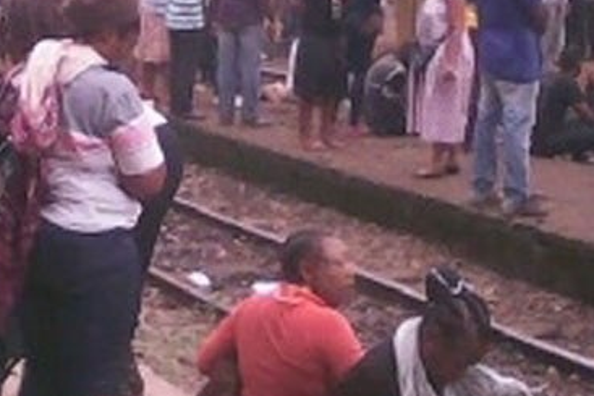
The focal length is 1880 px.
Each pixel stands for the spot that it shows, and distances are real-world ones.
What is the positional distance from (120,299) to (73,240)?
0.23m

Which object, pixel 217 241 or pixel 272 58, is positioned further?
pixel 272 58

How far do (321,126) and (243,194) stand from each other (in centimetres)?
80

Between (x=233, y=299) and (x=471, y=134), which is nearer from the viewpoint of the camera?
(x=233, y=299)

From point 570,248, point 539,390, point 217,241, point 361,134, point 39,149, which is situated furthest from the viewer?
point 361,134

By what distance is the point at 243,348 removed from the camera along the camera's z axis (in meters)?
6.22

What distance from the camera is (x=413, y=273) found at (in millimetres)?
11209

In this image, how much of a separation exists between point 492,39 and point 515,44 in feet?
0.45

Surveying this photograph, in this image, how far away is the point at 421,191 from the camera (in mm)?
12103

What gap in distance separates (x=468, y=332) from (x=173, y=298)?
5299mm

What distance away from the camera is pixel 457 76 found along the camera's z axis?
12.2m

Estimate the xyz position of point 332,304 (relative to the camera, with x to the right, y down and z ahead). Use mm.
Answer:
(117, 353, 6242)

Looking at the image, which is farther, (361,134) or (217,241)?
(361,134)

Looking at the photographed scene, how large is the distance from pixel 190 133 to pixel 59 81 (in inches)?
389

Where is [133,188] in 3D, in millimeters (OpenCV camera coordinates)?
(-459, -27, 5270)

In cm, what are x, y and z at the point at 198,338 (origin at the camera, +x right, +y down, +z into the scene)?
(-51, 72, 964)

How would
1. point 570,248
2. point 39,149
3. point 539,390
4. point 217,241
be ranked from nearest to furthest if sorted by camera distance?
point 39,149
point 539,390
point 570,248
point 217,241

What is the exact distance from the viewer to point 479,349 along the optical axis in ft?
17.9

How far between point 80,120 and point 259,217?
25.9 feet

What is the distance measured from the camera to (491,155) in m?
11.3

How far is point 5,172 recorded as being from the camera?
527cm

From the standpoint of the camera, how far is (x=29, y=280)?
532cm

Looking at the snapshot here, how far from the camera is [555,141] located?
44.7 ft
